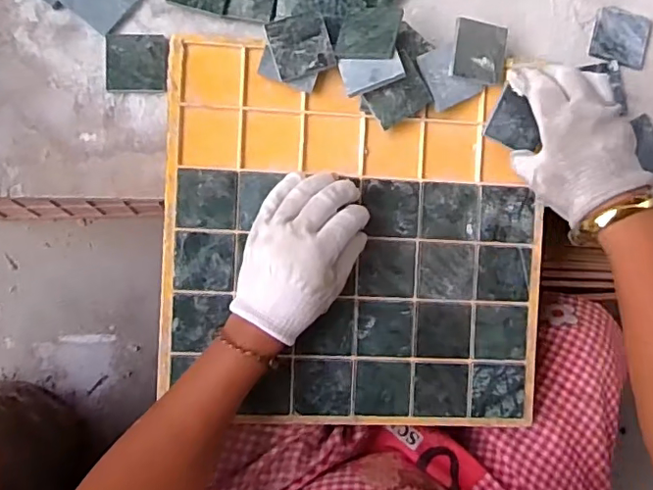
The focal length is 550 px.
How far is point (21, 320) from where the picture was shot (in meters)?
0.871

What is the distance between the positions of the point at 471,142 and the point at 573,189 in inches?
4.69

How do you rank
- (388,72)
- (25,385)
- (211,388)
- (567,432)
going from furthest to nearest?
(25,385), (567,432), (388,72), (211,388)

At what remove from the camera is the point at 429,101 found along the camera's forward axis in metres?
0.462

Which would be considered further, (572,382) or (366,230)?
(572,382)

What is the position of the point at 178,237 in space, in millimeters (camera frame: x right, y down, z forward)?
(-124, -6, 463)

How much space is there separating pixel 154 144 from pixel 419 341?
28.5 centimetres

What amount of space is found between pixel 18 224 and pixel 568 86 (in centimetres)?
81.8

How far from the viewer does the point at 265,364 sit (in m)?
0.416

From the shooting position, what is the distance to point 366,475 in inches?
18.47

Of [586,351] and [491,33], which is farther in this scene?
[586,351]

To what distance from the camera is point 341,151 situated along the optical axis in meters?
0.478

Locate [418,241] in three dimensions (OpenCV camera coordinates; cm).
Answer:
(7.9, -0.3, 47.5)

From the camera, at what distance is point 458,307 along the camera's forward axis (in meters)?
0.477

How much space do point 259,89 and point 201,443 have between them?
0.286m

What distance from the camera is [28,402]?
2.552 feet

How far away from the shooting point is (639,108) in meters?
0.497

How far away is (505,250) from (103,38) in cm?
39.2

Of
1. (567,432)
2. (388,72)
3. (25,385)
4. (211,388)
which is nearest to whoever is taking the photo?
(211,388)

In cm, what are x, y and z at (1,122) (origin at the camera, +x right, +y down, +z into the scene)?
(-27.0, -10.2, 45.6)

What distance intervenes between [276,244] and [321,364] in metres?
0.121

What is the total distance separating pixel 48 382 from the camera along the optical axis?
863mm
